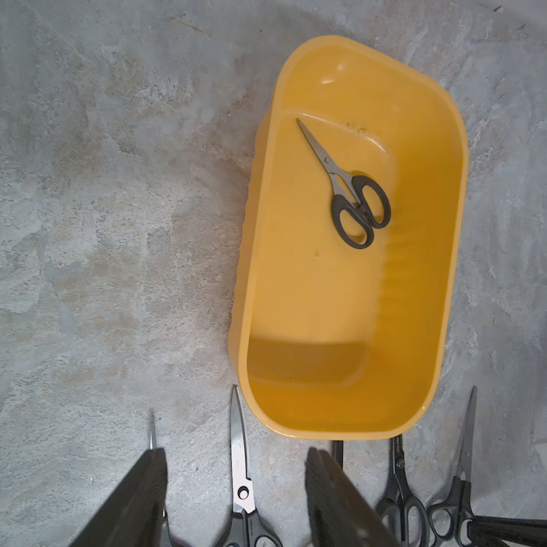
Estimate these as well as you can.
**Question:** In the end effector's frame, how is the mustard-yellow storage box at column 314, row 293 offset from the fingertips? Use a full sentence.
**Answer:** It's 6.4 cm right, 3.8 cm down and 17.0 cm forward in the gripper's frame.

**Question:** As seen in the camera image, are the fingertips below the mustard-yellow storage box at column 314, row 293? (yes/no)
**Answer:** Yes.

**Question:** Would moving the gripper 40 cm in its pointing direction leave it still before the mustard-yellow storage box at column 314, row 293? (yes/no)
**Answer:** no

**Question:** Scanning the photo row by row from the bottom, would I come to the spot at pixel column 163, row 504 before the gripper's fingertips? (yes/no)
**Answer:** Yes.

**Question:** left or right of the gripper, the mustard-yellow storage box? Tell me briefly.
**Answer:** Right, judging by the image.

